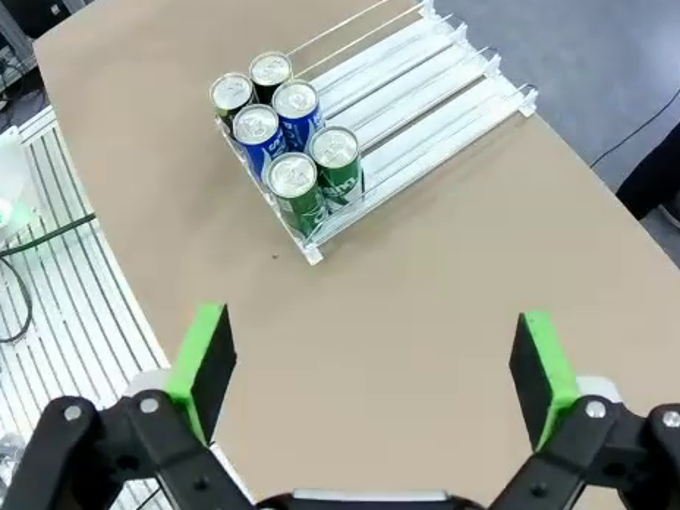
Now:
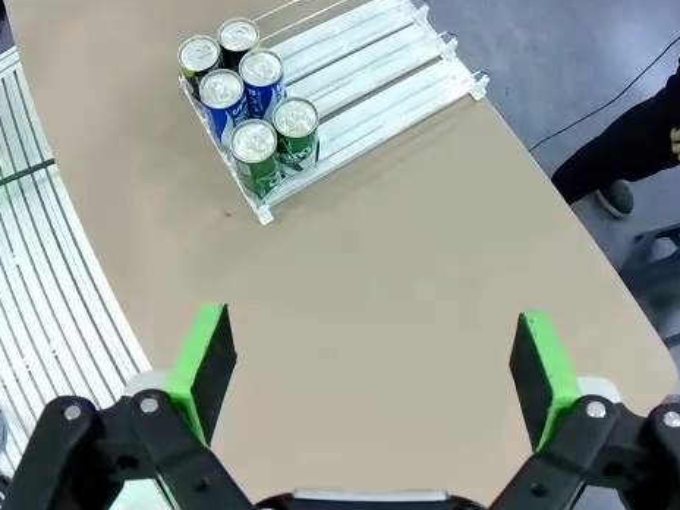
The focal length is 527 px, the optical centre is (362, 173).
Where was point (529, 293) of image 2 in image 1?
[600, 314]
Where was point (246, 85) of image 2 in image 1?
[282, 119]
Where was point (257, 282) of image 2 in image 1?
[309, 324]
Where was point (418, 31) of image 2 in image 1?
[458, 52]
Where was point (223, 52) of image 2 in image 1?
[256, 87]
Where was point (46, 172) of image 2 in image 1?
[89, 226]
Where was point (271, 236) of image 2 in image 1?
[321, 275]
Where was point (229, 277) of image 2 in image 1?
[278, 320]
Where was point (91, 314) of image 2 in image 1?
[141, 367]
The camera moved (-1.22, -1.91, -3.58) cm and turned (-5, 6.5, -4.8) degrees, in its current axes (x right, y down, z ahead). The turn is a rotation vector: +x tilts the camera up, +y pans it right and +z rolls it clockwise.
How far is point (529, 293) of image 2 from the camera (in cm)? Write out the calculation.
In image 1: (600, 314)
Lens distortion: too large to triangulate
Estimated depth ≈ 67.1 cm
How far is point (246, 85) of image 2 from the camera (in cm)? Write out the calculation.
In image 1: (282, 119)
Lens distortion: small
Corrected for the turn = (282, 119) rotated by (5, -6.5, 4.8) degrees = (225, 61)
Shift in y = 61 − 85 = -24 px
Pixels from centre = 61 − 173 = -112 px
Depth = (focal length × move down − pixels from centre × move ahead) / shift = (527 × (-1.91) − (-112) × (-3.58)) / (-24) = (-1006.57 − 400.96) / (-24) = -1407.53 / (-24) = 58.6 cm
